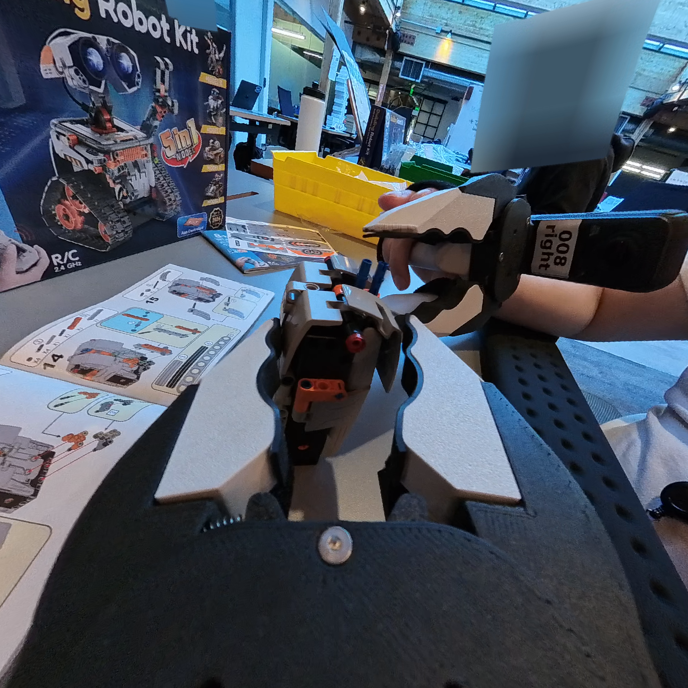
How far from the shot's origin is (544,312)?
0.35 m

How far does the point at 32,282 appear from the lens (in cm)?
25.7

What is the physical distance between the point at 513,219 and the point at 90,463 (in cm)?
28.9

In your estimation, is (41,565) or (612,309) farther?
(612,309)

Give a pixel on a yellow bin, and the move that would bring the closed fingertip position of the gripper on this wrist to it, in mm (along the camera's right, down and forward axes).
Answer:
(324,193), offset (-37, -270, 394)

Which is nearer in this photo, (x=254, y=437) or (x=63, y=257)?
(x=254, y=437)

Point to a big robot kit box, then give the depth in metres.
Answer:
(111, 141), 0.264 metres

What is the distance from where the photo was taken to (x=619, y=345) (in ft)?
7.57

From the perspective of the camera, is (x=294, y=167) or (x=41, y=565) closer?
(x=41, y=565)

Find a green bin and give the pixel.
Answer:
[428, 171]

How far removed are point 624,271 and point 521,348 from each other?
0.17m

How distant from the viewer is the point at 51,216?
9.70 inches

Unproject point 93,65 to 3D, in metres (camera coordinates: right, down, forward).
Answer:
(-0.199, -0.222, 0.230)

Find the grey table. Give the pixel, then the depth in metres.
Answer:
[111, 290], 0.275 metres

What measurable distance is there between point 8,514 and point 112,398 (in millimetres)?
65

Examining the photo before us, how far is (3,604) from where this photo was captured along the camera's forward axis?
109 mm

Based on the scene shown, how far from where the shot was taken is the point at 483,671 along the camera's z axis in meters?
0.04

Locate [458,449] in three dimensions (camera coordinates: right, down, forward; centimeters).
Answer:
(2.8, 2.6, 7.1)

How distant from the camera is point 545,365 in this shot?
0.32 meters

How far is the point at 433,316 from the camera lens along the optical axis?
0.578 feet

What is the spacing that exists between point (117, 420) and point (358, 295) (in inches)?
5.97

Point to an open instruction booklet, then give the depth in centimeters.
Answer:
[141, 335], 23.0 centimeters
